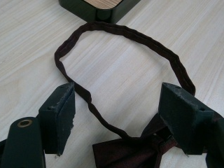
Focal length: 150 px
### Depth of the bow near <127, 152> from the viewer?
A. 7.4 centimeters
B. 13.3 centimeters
B.

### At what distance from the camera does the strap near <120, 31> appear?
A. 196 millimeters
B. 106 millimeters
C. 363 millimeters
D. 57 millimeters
A.

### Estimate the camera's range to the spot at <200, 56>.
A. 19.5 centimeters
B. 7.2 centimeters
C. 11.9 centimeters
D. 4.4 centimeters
A.

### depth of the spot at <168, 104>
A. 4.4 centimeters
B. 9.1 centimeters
B.

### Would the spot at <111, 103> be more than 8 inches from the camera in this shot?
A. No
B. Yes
A.

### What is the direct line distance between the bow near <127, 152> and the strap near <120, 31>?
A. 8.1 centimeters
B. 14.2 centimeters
B.

